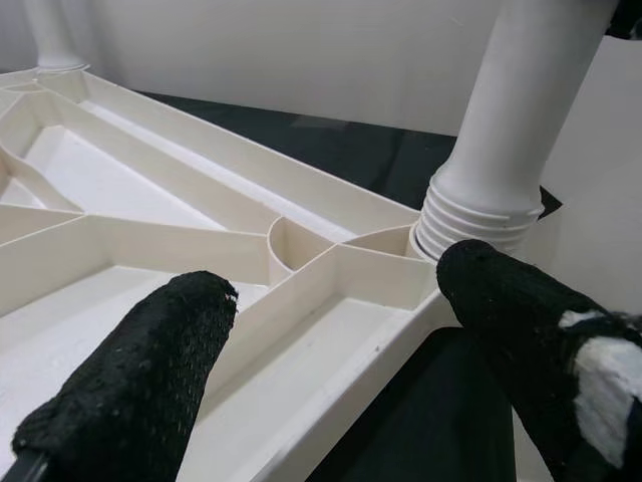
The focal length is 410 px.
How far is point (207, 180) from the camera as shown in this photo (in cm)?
28.2

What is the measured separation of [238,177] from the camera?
32.6cm

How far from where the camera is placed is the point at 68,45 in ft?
1.535

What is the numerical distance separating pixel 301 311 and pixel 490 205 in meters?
0.104

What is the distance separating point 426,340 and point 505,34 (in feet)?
0.460

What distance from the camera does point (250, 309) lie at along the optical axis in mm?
172

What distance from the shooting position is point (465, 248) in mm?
95

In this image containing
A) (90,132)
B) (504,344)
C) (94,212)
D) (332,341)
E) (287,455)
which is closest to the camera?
(504,344)

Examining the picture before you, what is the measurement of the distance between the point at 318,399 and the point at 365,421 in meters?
0.025

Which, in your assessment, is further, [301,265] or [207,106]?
[207,106]

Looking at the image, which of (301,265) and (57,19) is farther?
(57,19)

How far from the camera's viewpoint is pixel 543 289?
0.072 m

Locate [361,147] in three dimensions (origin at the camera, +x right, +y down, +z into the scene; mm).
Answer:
(36, -93, 403)

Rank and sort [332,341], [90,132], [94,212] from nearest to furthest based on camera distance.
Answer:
[332,341]
[94,212]
[90,132]

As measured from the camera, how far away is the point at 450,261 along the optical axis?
0.319 ft

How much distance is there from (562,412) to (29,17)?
2.009ft

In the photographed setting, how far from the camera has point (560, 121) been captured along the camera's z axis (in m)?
0.168

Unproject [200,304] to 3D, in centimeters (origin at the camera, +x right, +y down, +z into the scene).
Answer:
(-2.6, 1.3, 8.4)

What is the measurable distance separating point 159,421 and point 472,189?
167 mm

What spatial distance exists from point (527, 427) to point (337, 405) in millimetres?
88

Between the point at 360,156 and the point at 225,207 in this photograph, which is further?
the point at 360,156

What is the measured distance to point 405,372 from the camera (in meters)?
0.194

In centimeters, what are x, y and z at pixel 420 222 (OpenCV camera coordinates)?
(5.0, -1.0, 21.5)
